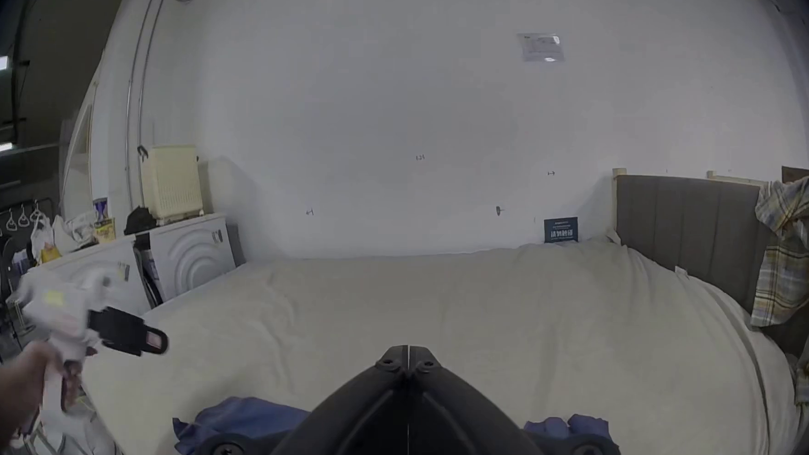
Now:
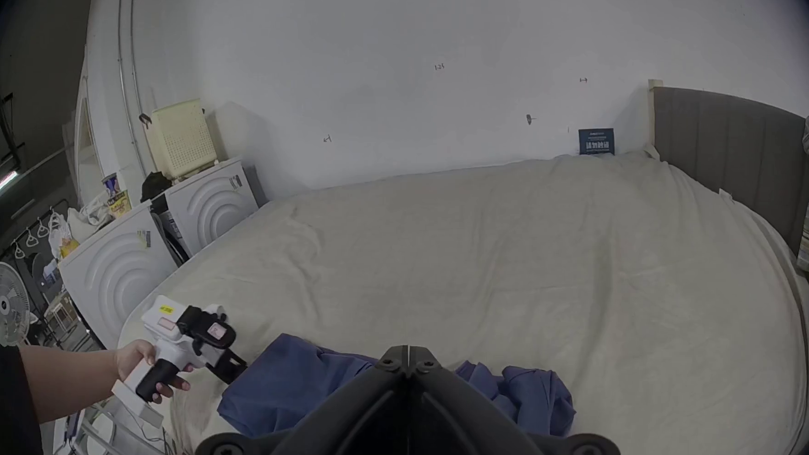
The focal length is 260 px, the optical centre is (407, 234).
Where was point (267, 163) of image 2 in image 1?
[250, 224]
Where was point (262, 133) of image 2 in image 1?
[249, 194]
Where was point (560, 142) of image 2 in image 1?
[526, 231]
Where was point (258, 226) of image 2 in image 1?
[235, 286]
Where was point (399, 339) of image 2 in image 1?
hidden
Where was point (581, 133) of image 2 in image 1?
[546, 222]
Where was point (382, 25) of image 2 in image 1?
[374, 111]
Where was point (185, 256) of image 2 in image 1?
[159, 299]
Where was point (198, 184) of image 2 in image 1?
[182, 232]
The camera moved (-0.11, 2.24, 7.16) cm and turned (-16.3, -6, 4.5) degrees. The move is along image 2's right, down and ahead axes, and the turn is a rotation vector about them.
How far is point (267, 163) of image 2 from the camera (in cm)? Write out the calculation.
Same point in image 1: (250, 224)
Lens distortion: too large to triangulate
Depth by eye ≈ 146.2 cm
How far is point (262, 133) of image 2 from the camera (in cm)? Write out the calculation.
Same point in image 1: (249, 194)
Lens distortion: too large to triangulate
Depth by eye ≈ 135.9 cm
